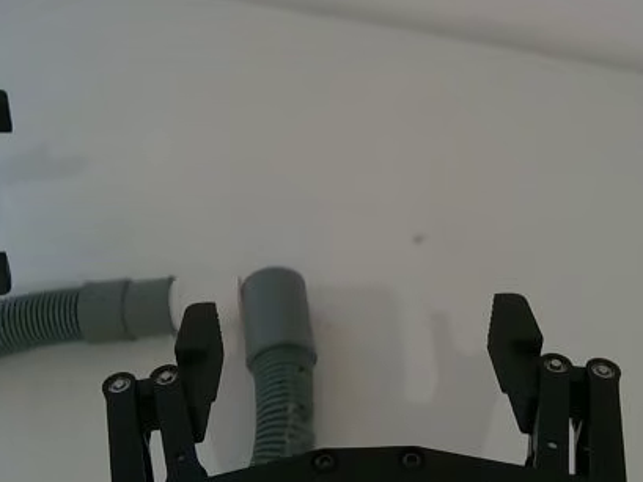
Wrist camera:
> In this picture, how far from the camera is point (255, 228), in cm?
Estimated at 37.0 cm.
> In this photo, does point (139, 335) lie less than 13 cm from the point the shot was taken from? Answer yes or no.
No
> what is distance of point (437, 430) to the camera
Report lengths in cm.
Somewhere near 27.8 cm.
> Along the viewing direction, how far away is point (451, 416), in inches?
The camera is 11.1 in from point (451, 416).
